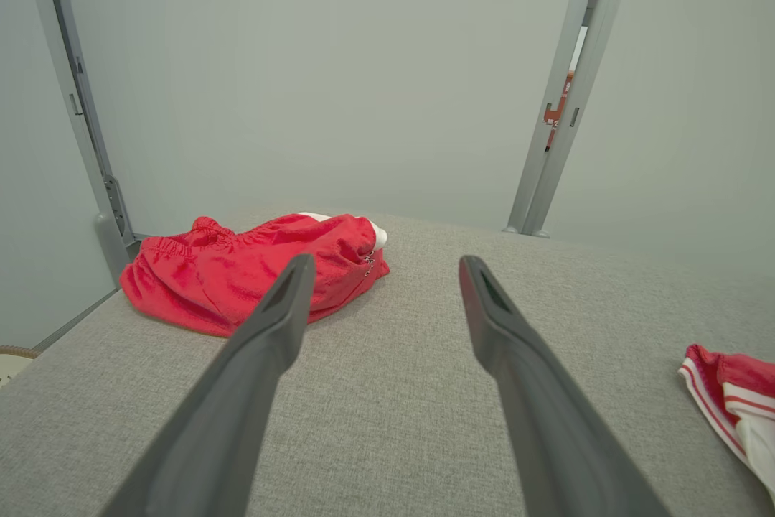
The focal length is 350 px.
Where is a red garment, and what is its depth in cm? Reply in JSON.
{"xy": [199, 277], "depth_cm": 28.1}
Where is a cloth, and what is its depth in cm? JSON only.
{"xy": [763, 401], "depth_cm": 21.6}
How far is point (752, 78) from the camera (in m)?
0.58
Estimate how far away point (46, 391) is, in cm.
22.7
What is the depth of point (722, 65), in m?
0.58
